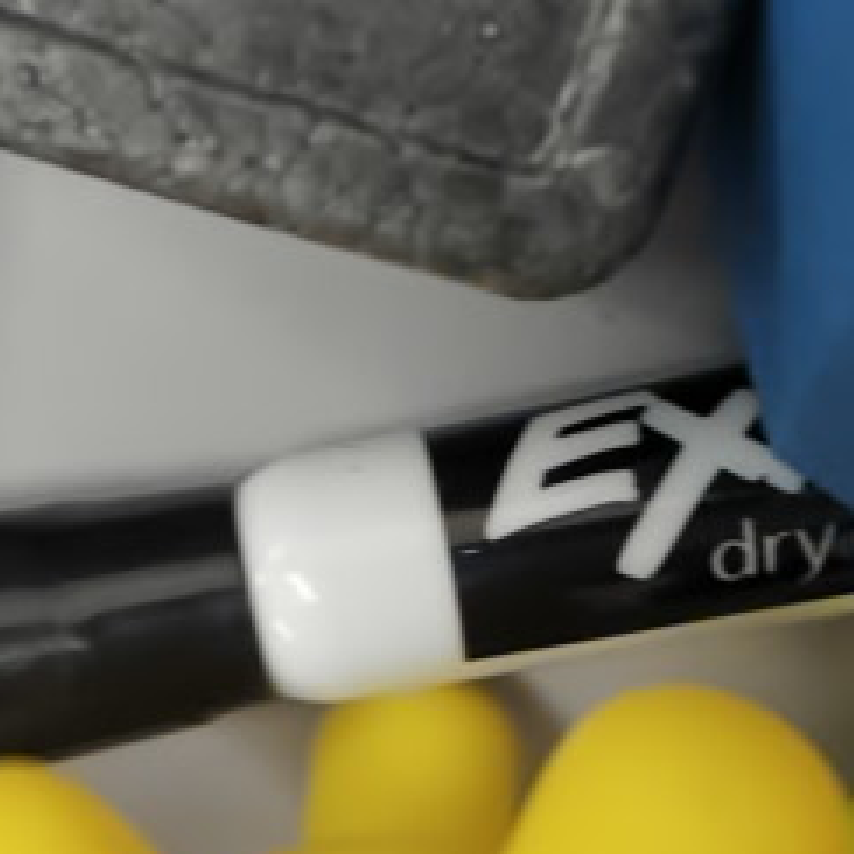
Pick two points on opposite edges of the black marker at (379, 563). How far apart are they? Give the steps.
Real size ≈ 1.7 cm
Endpoints: (356, 441), (402, 685)
Size in the image = √((402 − 356)² + (685 − 441)²) = 248 px
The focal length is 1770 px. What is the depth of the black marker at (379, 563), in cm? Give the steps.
Depth = focal length × real size / size in the image = 1770 × 1.7 / 248 = 12.1 cm
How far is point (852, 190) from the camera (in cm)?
7.9
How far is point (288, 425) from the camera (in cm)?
12.3
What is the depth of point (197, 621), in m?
0.113
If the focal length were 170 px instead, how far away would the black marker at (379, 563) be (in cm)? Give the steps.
Depth = focal length × real size / size in the image = 170 × 1.7 / 248 = 1.2 cm
